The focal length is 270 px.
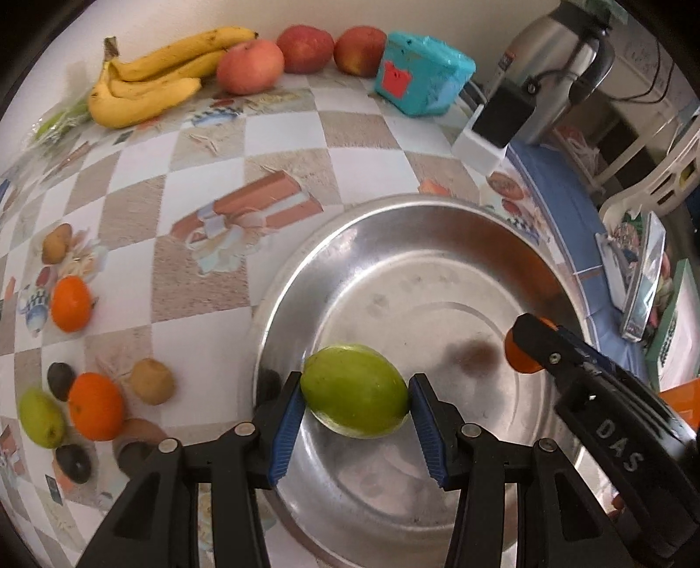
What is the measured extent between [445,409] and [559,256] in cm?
23.2

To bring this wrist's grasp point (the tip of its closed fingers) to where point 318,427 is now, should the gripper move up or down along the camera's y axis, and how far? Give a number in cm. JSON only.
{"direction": "down", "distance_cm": 2.7}

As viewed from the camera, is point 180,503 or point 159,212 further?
point 159,212

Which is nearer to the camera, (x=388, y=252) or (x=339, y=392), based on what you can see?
(x=339, y=392)

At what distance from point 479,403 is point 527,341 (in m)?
0.061

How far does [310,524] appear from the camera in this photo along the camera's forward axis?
9.0 cm

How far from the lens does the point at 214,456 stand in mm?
62

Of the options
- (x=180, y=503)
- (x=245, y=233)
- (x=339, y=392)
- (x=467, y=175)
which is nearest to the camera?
(x=180, y=503)

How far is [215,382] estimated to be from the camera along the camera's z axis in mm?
127

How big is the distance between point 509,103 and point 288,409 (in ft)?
0.890

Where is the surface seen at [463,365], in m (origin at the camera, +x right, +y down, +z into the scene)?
(0.069, 0.037, 0.157)

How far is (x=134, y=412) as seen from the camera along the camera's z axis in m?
0.110

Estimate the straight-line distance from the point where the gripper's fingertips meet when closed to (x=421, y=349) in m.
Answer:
0.048

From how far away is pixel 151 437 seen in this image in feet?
0.355

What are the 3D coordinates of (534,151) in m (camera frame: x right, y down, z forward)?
(0.265, -0.229, 0.279)

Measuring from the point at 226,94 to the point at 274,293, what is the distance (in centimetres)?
26.0

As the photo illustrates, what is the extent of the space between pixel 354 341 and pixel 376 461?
0.069m

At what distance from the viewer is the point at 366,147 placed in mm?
196

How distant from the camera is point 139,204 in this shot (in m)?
0.144

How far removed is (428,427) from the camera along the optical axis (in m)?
0.085

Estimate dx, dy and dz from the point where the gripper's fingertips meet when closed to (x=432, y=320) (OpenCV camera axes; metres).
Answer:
(0.048, -0.027, 0.031)

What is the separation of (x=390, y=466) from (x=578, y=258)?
290 mm

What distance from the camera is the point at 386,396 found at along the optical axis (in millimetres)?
101

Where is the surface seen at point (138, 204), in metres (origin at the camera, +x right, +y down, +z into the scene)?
(-0.165, -0.079, 0.144)

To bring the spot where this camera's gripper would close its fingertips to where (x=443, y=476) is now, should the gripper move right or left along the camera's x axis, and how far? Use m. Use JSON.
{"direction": "right", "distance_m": 0.026}

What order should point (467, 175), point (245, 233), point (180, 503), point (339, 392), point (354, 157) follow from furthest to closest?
point (467, 175) → point (354, 157) → point (245, 233) → point (339, 392) → point (180, 503)

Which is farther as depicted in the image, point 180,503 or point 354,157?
point 354,157
